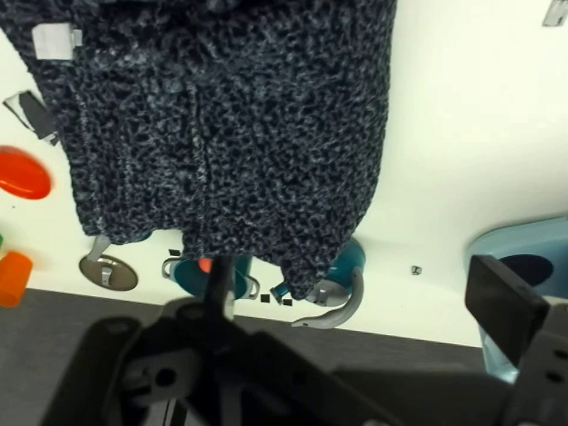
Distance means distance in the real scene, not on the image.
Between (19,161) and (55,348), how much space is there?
0.93 meters

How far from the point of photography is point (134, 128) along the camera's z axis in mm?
417

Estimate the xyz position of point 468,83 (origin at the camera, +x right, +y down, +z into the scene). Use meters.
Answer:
(0.190, -0.134, 0.459)

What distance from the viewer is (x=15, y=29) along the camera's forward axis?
40.7 centimetres

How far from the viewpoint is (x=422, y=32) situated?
0.42m

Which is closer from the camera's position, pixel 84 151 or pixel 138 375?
pixel 138 375

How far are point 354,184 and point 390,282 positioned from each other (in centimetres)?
35.0

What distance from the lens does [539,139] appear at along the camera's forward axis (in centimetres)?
50.1

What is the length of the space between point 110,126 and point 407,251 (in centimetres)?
46.0

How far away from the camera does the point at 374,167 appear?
18.12 inches

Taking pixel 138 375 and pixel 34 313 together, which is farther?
pixel 34 313

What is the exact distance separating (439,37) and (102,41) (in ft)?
1.02

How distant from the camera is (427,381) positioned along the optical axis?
0.304 ft

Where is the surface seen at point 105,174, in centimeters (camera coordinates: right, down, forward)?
(-21.1, -4.5, 50.5)

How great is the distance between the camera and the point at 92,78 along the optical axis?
435mm

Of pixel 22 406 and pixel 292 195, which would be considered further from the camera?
pixel 22 406

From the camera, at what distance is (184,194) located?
0.47 meters

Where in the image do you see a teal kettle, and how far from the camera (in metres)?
(351, 260), 0.644 metres
